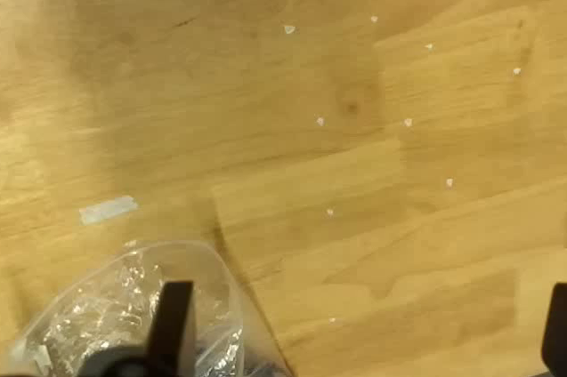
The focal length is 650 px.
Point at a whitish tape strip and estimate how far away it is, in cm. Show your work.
Position in the image: (112, 208)
Endpoints: (80, 218), (135, 201)
Apparent size = sqrt((135 - 80)**2 + (218 - 201)**2) = 58 px
Actual size ~ 4.2 cm
Distance = focal length * actual size / apparent size = 650 * 4.2 / 58 = 47.1 cm
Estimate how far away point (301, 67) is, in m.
0.464
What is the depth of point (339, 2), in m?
0.450
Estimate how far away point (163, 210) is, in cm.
48.9
